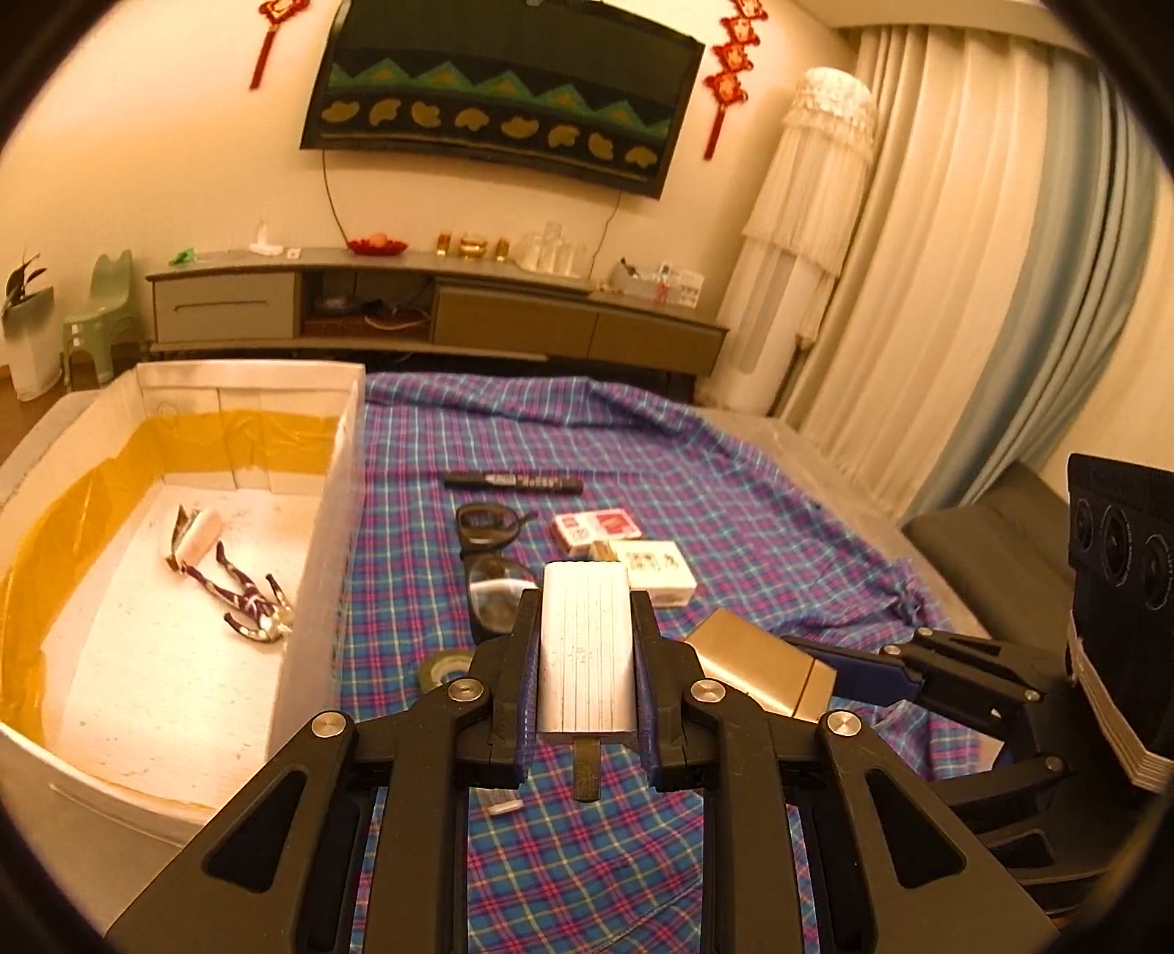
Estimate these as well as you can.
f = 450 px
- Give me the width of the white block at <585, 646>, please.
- about 2.0 cm
